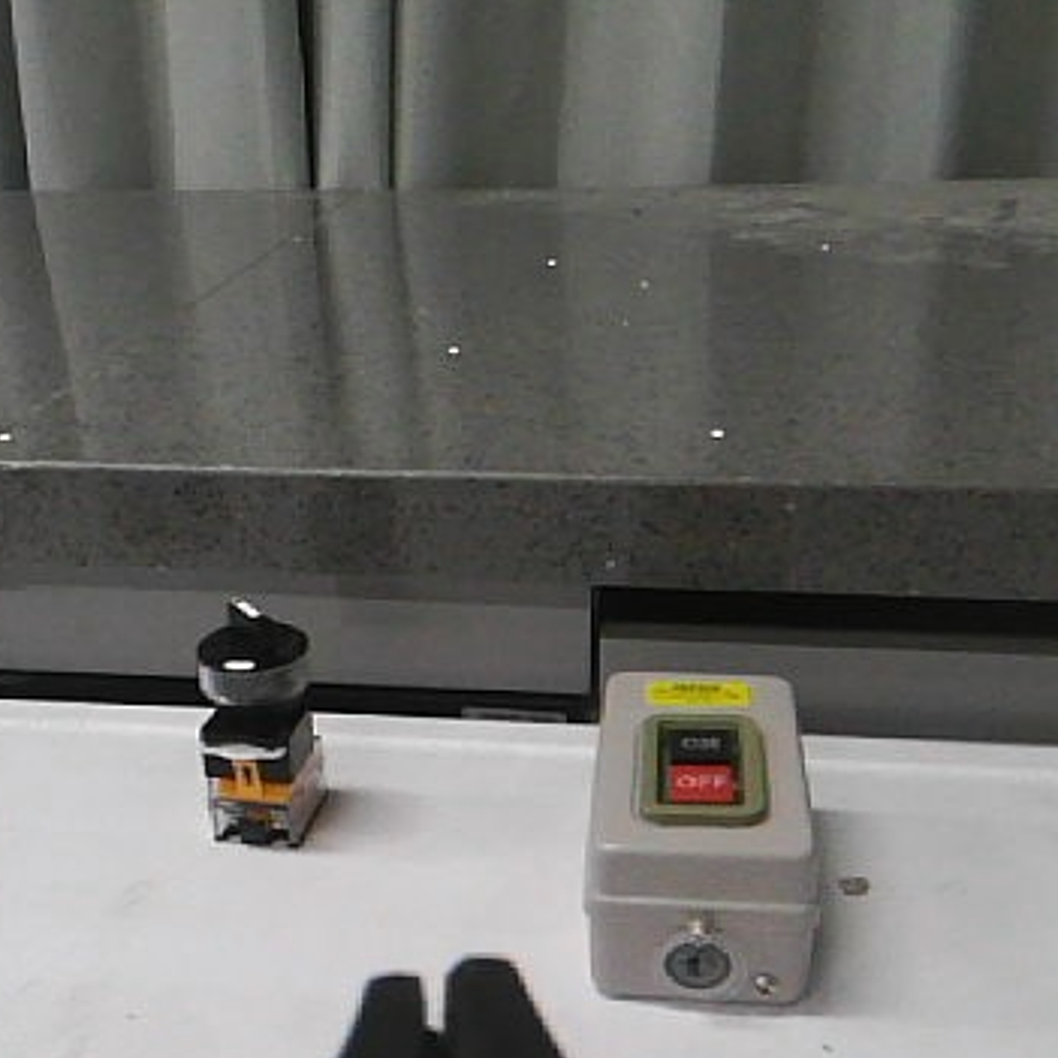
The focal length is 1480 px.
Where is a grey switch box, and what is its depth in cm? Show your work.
Location: (700, 860)
Endpoints: (589, 837), (812, 837)
Apparent span = 812 - 589 = 223 px
Real span ≈ 5.6 cm
Depth = focal length · real span / apparent span = 1480 · 5.6 / 223 = 37.2 cm
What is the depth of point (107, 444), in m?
0.538
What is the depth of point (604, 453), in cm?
50.8
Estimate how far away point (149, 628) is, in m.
0.558
